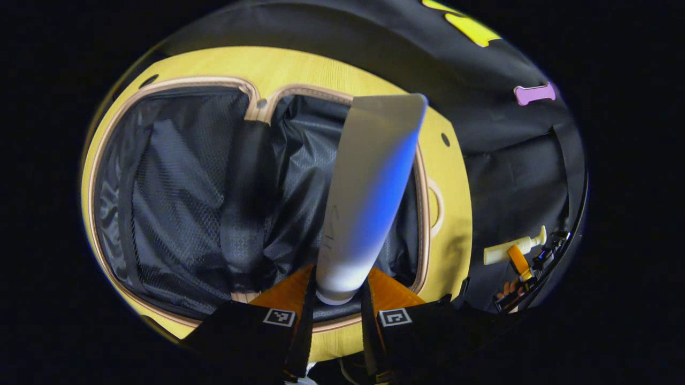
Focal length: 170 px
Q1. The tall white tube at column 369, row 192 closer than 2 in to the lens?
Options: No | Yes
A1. No

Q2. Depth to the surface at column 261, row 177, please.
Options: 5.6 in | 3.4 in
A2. 5.6 in

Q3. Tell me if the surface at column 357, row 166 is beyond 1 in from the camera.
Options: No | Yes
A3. Yes

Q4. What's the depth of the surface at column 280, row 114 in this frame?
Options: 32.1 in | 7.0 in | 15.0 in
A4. 7.0 in

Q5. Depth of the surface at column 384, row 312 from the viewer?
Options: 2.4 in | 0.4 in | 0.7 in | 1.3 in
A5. 2.4 in

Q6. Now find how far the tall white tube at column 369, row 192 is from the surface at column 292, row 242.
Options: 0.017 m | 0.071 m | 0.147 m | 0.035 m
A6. 0.147 m

